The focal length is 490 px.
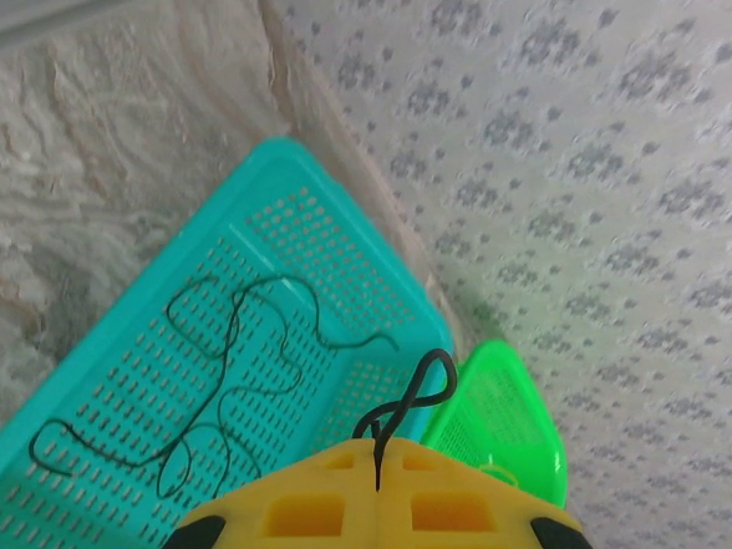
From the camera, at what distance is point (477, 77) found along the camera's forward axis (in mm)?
460

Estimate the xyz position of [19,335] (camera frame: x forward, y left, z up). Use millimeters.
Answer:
(319, 228, -40)

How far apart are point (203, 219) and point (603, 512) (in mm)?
857

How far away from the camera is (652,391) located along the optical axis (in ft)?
1.95

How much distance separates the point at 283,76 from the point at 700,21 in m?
0.36

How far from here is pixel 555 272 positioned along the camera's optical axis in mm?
557

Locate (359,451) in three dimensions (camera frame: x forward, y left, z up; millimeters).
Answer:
(83, 1, -30)

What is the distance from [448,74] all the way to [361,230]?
0.630 feet

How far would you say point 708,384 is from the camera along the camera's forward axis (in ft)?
1.78

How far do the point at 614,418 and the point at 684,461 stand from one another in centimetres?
10.4

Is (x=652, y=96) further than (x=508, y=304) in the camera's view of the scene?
No

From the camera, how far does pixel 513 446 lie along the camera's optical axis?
2.103ft

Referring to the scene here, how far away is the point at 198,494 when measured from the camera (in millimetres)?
387

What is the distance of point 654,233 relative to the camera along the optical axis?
0.47m

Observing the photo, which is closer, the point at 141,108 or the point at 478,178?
the point at 141,108

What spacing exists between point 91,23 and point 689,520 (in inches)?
38.02

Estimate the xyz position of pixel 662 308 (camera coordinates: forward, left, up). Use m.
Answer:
(0.514, -0.317, -0.036)

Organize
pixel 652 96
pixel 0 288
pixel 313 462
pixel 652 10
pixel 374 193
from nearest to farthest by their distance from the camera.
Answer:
1. pixel 313 462
2. pixel 0 288
3. pixel 652 10
4. pixel 652 96
5. pixel 374 193

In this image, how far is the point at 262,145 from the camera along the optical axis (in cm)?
34.2

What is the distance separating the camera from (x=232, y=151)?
0.45 meters

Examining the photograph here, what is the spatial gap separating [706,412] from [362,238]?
1.587ft

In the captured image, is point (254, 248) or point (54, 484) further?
point (254, 248)

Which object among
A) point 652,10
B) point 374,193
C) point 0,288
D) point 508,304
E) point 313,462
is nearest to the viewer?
point 313,462
